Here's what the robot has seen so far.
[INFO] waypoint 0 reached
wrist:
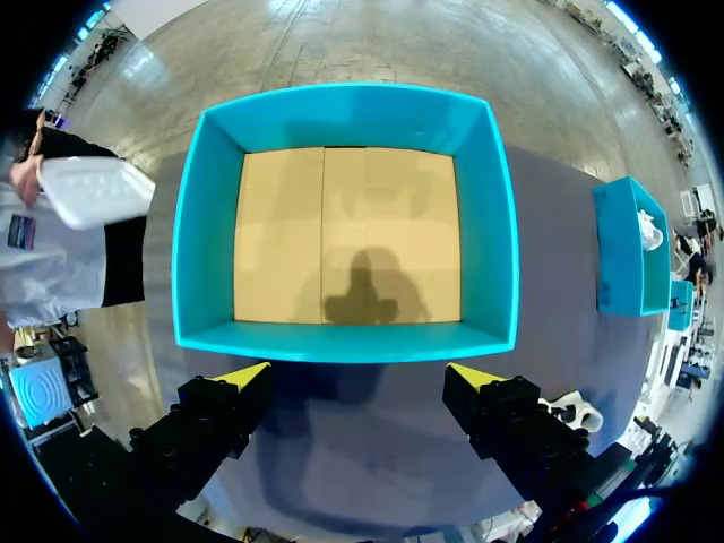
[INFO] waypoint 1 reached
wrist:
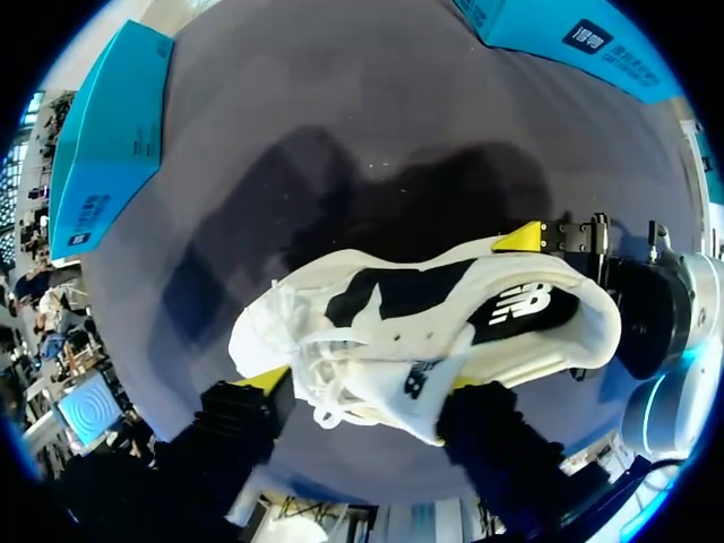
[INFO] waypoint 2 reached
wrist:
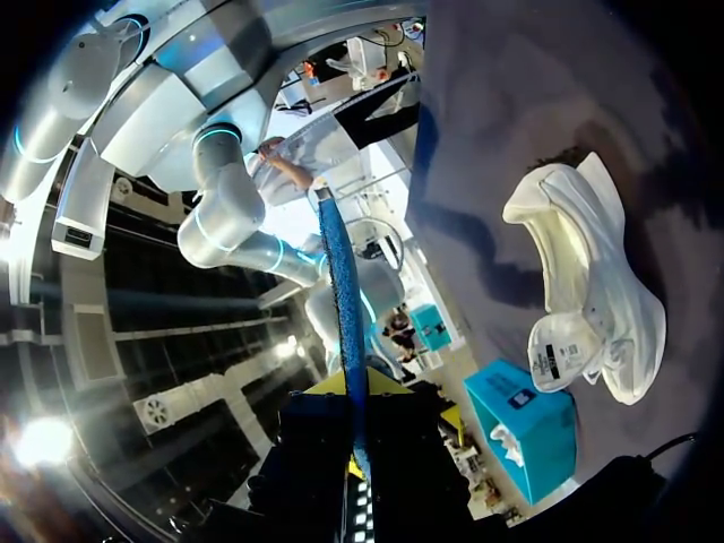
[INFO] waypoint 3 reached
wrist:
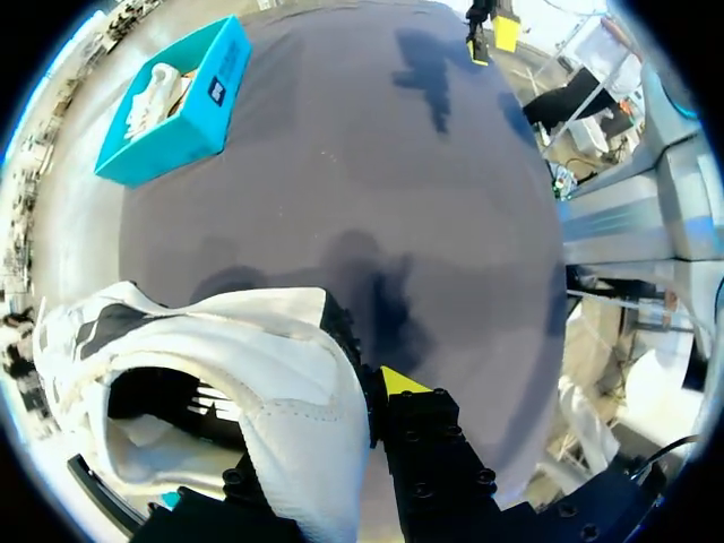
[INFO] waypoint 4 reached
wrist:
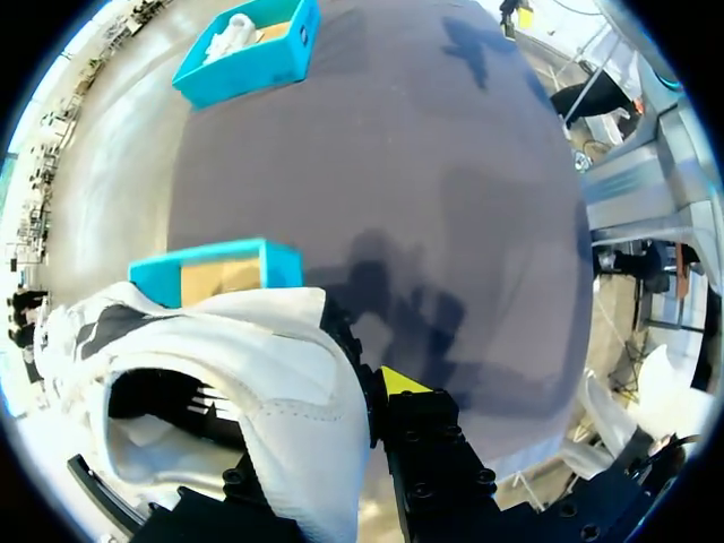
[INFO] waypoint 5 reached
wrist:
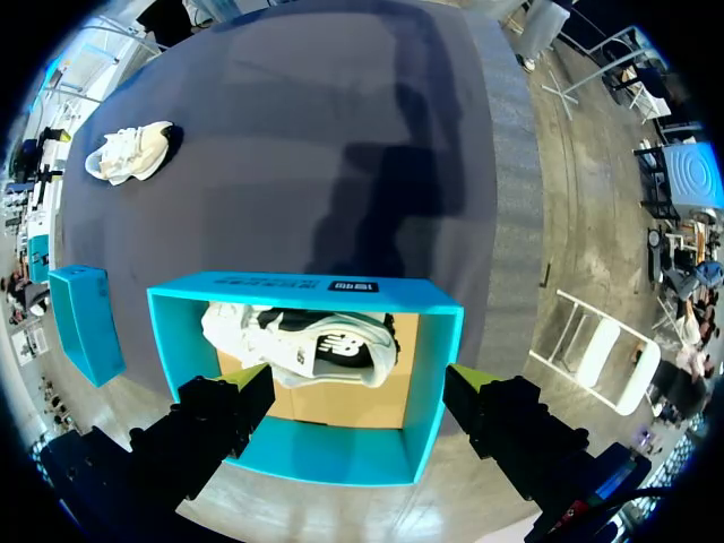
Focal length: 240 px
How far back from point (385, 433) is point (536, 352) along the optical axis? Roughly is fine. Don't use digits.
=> seventy-seven centimetres
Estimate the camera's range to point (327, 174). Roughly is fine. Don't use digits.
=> thirty-two centimetres
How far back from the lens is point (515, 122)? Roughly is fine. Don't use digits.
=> thirty centimetres
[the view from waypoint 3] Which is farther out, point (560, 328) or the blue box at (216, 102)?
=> point (560, 328)
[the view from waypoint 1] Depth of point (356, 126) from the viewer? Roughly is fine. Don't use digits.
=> seventeen centimetres
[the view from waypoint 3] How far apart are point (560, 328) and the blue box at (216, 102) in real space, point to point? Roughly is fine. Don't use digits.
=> eighty centimetres
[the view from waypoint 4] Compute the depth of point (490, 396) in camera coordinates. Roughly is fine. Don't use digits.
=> thirty-eight centimetres
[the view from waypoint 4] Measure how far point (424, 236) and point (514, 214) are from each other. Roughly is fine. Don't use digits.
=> nineteen centimetres
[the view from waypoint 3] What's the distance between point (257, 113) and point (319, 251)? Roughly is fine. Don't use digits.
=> thirty-one centimetres
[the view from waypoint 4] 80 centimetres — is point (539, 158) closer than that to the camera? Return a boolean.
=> true
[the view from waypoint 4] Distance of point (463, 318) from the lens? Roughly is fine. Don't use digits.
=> thirty-eight centimetres
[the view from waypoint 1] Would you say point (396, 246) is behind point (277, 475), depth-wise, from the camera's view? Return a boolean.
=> false
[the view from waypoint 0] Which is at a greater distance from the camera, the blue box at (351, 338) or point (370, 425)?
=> point (370, 425)
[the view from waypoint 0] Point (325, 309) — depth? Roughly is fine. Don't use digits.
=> thirty-four centimetres
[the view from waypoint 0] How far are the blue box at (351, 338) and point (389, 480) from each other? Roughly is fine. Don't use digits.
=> thirty-five centimetres
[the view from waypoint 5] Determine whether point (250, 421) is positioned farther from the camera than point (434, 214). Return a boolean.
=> false
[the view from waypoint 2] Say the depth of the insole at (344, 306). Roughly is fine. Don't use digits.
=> eight centimetres
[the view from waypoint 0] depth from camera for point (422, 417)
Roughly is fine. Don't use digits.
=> thirty-five centimetres
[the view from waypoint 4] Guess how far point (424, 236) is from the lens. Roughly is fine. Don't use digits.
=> thirty-eight centimetres
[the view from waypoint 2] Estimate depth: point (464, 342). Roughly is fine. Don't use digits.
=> one hundred forty-three centimetres
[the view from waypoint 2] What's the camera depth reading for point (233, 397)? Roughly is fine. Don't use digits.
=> four hundred thirty-nine centimetres
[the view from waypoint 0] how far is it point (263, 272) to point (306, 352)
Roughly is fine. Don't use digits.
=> eighteen centimetres
